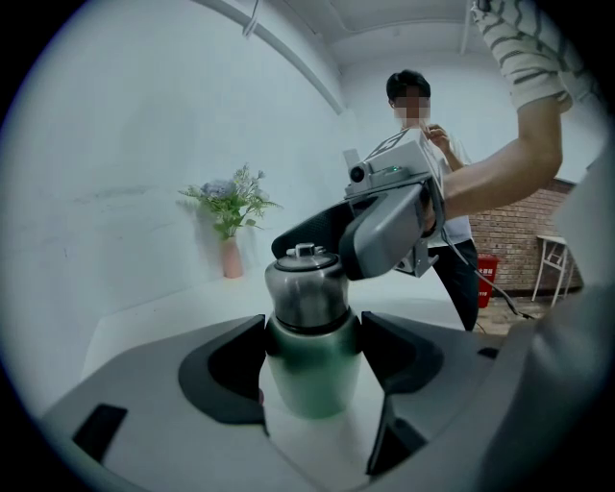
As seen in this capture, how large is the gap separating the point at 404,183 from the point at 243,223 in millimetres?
423

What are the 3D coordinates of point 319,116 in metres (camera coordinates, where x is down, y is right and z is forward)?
(-1.033, 0.083, 0.939)

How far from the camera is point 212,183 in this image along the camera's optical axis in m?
0.306

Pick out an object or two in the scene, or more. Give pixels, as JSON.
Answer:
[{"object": "red bin", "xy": [483, 287]}, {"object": "person", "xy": [459, 269]}]

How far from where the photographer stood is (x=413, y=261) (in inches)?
5.17

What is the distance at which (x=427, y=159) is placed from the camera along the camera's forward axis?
0.090m

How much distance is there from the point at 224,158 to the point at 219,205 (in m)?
0.230

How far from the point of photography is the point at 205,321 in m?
0.217

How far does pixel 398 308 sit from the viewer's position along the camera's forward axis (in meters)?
0.227

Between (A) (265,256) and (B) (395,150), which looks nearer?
(B) (395,150)

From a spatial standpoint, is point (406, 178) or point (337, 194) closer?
point (406, 178)

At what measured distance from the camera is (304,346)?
83 mm

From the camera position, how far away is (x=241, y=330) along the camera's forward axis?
78 mm

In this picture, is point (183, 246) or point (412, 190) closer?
point (412, 190)

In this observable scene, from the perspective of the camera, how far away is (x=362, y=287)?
322mm

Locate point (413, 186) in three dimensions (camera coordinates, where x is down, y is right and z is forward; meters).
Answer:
(-0.042, 0.075, 0.087)

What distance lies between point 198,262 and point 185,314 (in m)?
0.182

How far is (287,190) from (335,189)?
634mm
